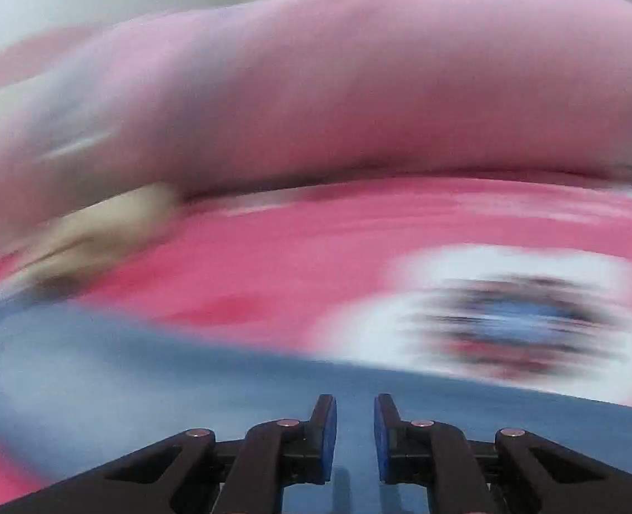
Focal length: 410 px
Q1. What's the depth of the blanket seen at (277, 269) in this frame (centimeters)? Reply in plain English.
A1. The blanket seen at (277, 269) lies at roughly 41 centimetres from the camera.

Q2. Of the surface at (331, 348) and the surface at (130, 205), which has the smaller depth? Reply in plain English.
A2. Of the surface at (331, 348) and the surface at (130, 205), the camera is closer to the surface at (331, 348).

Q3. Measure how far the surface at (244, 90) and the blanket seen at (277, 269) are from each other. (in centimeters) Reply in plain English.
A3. The vector from the surface at (244, 90) to the blanket seen at (277, 269) has a length of 24 centimetres.

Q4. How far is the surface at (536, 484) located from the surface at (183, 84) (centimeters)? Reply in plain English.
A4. The segment joining the surface at (536, 484) and the surface at (183, 84) has a length of 56 centimetres.

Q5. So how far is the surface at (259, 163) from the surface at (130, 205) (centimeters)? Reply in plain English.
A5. From the surface at (259, 163) to the surface at (130, 205) it is 19 centimetres.

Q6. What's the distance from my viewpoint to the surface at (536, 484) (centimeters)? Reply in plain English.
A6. Looking through the camera, the surface at (536, 484) is about 6 centimetres away.

